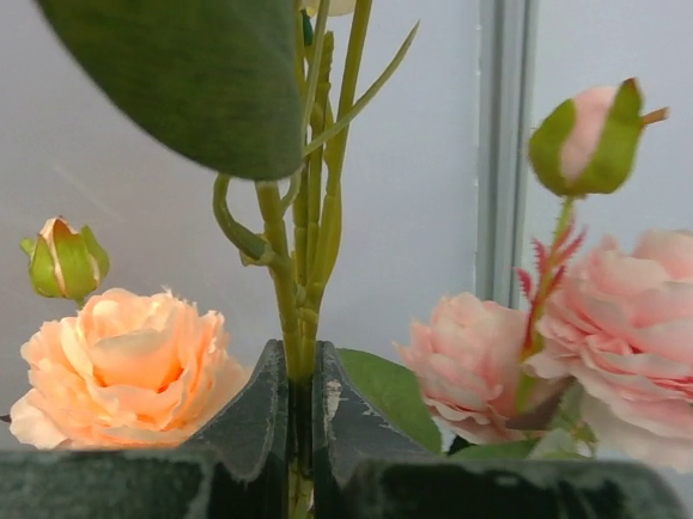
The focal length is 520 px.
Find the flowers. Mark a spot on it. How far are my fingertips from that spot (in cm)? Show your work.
Where the fingertips would meet: pixel (304, 353), depth ≈ 14.9 cm
Flowers: pixel (125, 365), depth ≈ 15.3 cm
Ahead = object depth − fingertip depth = 15.3 − 14.9 = 0.4 cm
Right of the fingertips ≈ -5.3 cm
Down from the fingertips ≈ 0.4 cm
Distance = √(ahead² + right² + down²) = √(0.4² + (-5.3)² + 0.4²) = 5.3 cm
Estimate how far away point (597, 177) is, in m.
0.136
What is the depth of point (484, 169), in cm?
42.2
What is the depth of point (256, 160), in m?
0.076
